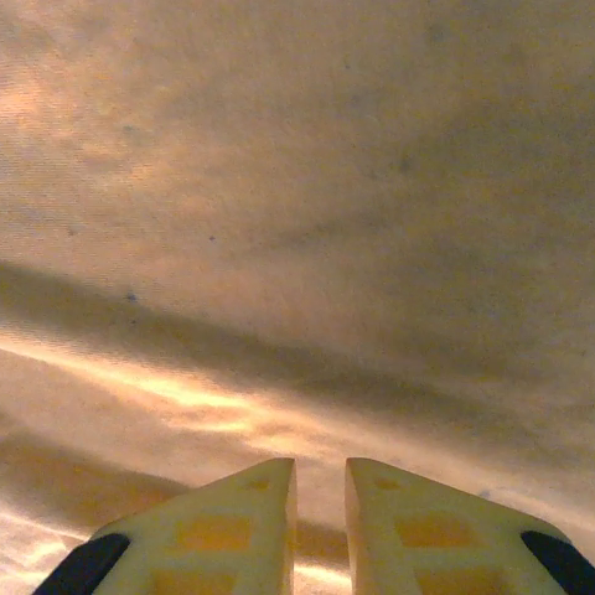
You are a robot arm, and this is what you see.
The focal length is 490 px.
> The fabric located at column 227, row 236 — left of the gripper or not? (yes/no)
yes
> Would moving the gripper 10 mm in its pointing direction leave it still before the fabric located at column 227, row 236? (yes/no)
yes
> In image space from the wrist cam, does the gripper go up or down toward the fabric located at column 227, row 236?
up
